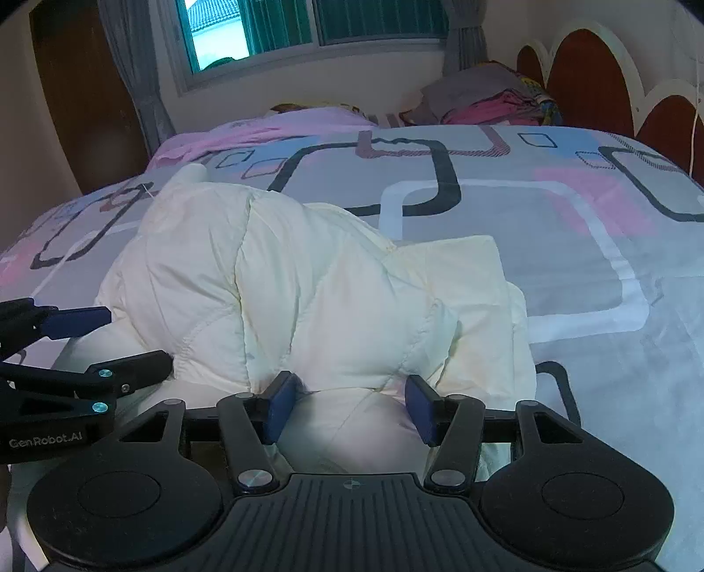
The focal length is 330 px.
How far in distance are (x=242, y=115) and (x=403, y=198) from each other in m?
1.733

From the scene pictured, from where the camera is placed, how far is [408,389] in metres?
0.119

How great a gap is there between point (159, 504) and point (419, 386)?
0.298 feet

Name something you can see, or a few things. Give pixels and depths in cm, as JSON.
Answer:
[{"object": "patterned bedspread", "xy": [549, 229], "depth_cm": 28.0}]

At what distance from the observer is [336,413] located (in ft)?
0.408

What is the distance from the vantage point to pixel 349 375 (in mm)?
132

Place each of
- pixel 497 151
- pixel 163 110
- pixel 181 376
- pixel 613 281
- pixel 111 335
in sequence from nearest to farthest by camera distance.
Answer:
pixel 181 376 → pixel 111 335 → pixel 613 281 → pixel 497 151 → pixel 163 110

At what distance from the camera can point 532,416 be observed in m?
0.074

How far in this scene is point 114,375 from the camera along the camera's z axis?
0.117 metres

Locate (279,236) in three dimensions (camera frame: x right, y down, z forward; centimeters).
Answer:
(-3.5, -3.0, 14.6)

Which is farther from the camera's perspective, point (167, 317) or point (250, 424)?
point (167, 317)

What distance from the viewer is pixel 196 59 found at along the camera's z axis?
1384 mm

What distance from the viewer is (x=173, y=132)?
160.3 cm

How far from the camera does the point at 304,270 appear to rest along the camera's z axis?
142 millimetres

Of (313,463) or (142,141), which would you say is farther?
(142,141)

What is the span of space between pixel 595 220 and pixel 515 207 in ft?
0.324

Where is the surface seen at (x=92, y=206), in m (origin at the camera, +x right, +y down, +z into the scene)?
(-0.605, -0.223, 0.550)

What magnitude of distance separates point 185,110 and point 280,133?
1.428 metres
